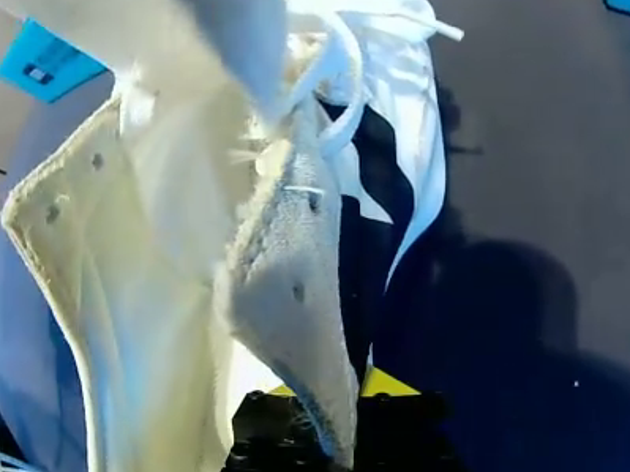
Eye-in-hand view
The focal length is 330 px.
Operator: At what distance from the camera does the spot at pixel (615, 321) appear? Round it.
Robot: Roughly 11cm
Operator: At what distance from the camera does the spot at pixel (515, 41) appear? Round it.
Robot: Roughly 15cm
Operator: At what distance from the camera does the spot at pixel (591, 44) appear? Round it.
Robot: Roughly 13cm
Operator: At what distance from the camera does the spot at pixel (76, 381) appear? Round it.
Robot: Roughly 25cm
Operator: At what distance from the camera does the spot at pixel (449, 337) appear? Round it.
Robot: Roughly 14cm
Operator: At what distance from the camera does the spot at pixel (619, 172) appear? Round it.
Robot: Roughly 12cm
Operator: Where along the depth axis is the spot at pixel (602, 171), counting from the camera? Round it.
Robot: Roughly 12cm
Operator: How much is the distance from the spot at pixel (76, 381) to the spot at pixel (515, 41)? Round it.
Robot: Roughly 46cm
